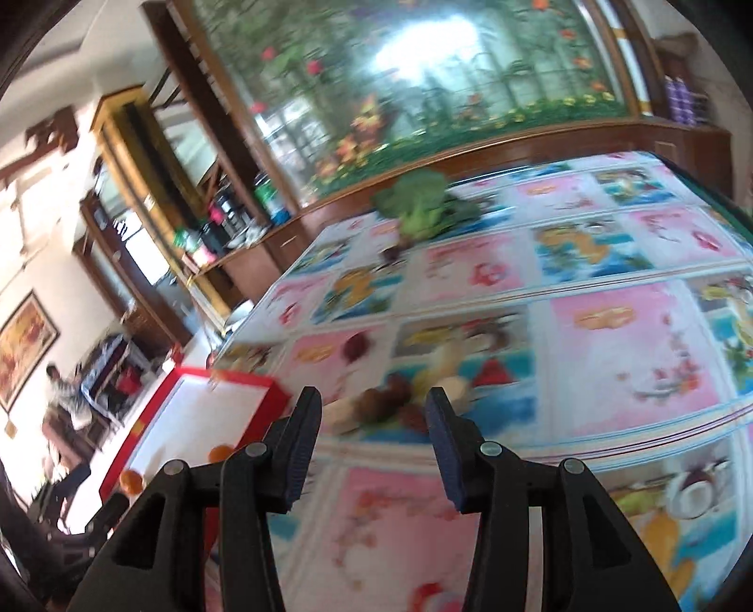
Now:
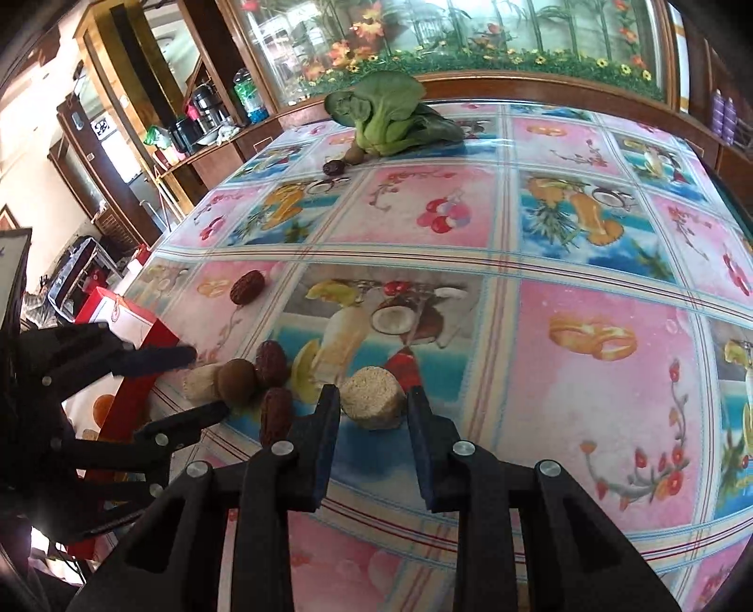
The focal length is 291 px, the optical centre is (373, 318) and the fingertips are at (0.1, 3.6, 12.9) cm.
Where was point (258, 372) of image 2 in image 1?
[393, 394]
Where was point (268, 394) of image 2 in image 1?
[401, 409]
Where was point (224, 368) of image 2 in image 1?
[364, 396]
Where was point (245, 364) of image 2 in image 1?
[382, 390]
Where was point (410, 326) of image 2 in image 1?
[490, 343]
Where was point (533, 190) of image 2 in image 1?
[544, 240]
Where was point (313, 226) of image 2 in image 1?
[391, 298]
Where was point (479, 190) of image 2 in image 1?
[507, 250]
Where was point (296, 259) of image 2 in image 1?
[388, 322]
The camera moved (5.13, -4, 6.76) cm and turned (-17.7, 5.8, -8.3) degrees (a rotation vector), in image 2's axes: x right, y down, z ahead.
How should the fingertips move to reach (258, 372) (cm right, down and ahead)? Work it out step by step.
In image 1: (393, 394)
Lens distortion: too large to triangulate
Depth: about 14.5 cm
Right of the camera: about -6.2 cm
Down from the camera: about 2.9 cm
Offset = (right, down, depth) - fingertips = (-6.2, 2.9, 14.5) - (0.1, 3.6, 12.9) = (-6.3, -0.7, 1.6) cm
Between the fingers? no
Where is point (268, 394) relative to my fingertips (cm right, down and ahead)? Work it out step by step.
In image 1: (401, 409)
Lens distortion: too large to triangulate
Depth: about 13.7 cm
Right of the camera: about -5.3 cm
Down from the camera: about 3.9 cm
Offset = (right, down, depth) - fingertips = (-5.3, 3.9, 13.7) - (0.1, 3.6, 12.9) = (-5.4, 0.3, 0.8) cm
Between the fingers? no
